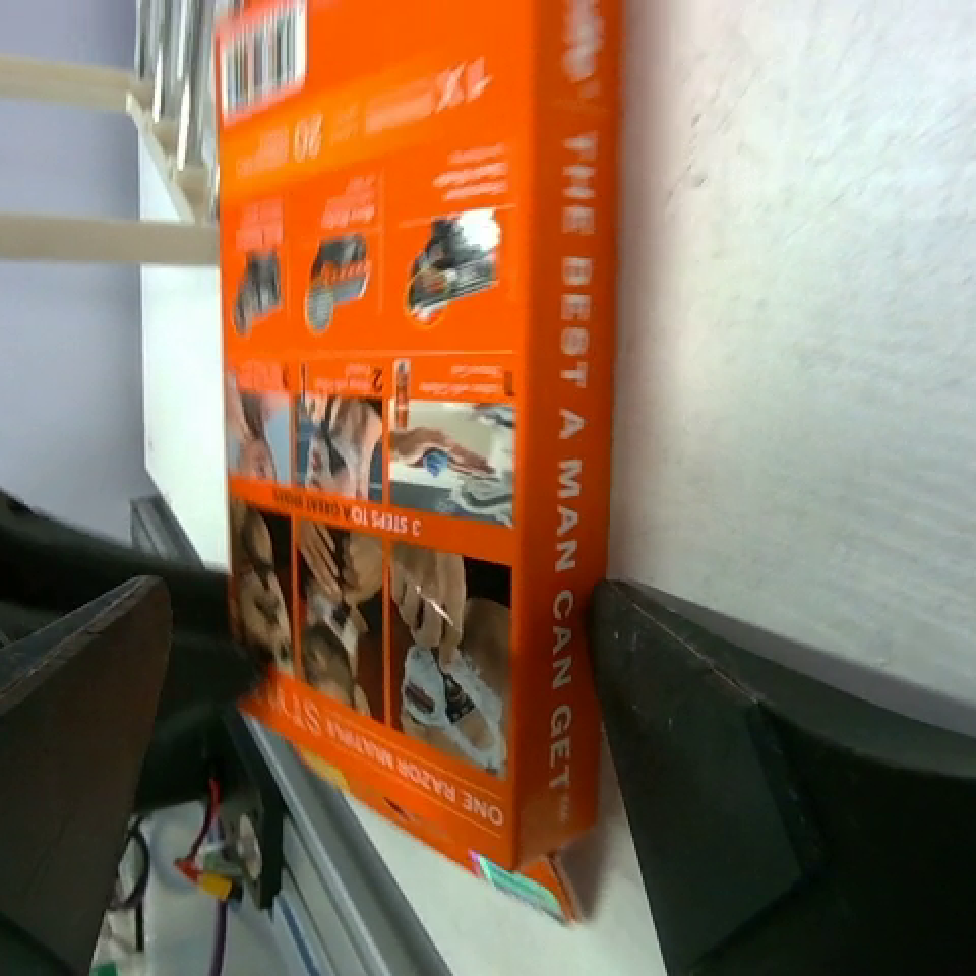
jaw tip to the orange box at pixel (419, 151) distance: 3.1 in
